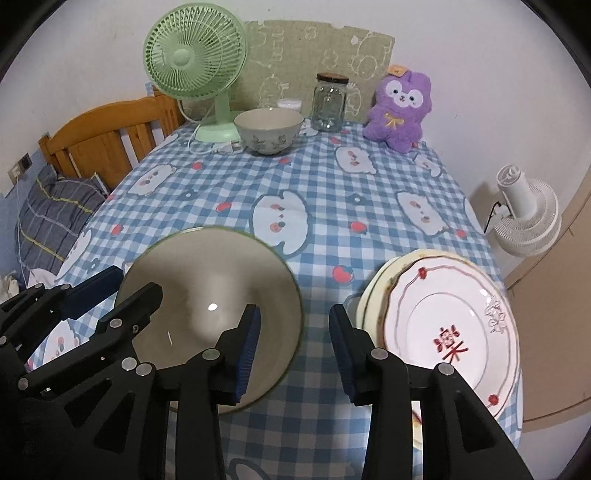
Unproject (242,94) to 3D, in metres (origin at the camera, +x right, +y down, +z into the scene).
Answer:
(-0.138, -0.430, 0.495)

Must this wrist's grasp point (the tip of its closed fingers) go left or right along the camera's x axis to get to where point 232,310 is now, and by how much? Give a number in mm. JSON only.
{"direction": "left", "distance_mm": 48}

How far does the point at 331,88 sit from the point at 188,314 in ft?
1.609

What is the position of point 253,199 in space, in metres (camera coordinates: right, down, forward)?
(-0.057, -0.077, 0.316)

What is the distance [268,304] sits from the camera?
151mm

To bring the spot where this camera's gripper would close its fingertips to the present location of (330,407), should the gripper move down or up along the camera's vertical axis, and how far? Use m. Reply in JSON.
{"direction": "down", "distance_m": 0.099}

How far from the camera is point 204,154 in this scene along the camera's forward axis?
400 mm

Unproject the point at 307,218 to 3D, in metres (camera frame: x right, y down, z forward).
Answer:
(0.017, -0.047, 0.297)

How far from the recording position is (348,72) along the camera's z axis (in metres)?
0.421

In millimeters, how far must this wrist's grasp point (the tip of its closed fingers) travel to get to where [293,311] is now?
8

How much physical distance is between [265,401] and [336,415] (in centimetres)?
6.4

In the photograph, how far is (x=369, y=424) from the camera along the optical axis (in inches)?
6.02

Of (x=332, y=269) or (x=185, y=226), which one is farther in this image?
(x=185, y=226)

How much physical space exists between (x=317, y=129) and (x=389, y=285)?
438 mm

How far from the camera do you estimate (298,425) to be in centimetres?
15.4

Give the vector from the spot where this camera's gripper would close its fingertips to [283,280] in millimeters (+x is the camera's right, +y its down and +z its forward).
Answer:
(-8, -19, 18)

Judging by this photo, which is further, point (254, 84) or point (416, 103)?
point (254, 84)

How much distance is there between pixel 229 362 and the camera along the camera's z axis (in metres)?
0.073

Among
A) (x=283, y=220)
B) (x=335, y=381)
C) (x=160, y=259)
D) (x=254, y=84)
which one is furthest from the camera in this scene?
(x=254, y=84)

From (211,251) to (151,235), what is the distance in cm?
17.5

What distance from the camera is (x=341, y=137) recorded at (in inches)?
18.11

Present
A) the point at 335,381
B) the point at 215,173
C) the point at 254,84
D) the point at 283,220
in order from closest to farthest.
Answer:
the point at 335,381, the point at 283,220, the point at 215,173, the point at 254,84

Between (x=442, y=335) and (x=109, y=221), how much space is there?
0.480 meters

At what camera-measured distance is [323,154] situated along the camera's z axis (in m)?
0.408

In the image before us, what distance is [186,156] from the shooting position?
397mm

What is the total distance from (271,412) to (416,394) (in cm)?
14.5

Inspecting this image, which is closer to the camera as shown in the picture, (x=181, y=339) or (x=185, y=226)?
(x=181, y=339)
